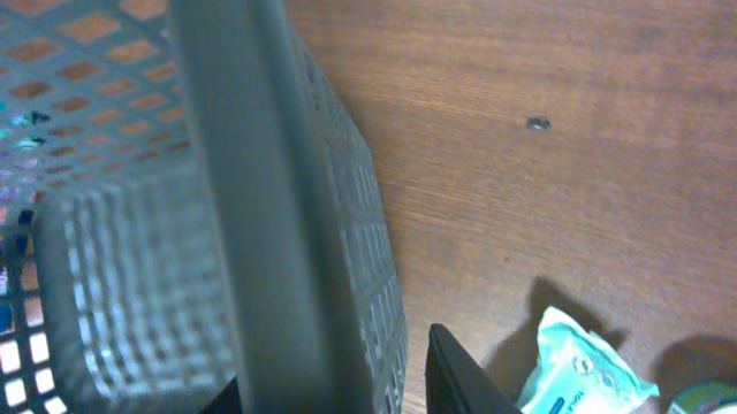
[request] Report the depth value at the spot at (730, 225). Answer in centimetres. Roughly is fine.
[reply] 27 centimetres
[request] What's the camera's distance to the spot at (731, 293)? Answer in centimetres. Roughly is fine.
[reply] 26 centimetres
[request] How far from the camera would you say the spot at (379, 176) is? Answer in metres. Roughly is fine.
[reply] 0.33 metres
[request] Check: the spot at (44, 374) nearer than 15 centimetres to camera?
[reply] Nope
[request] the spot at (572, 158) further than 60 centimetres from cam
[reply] Nope
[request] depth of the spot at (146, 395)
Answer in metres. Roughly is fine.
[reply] 0.35 metres
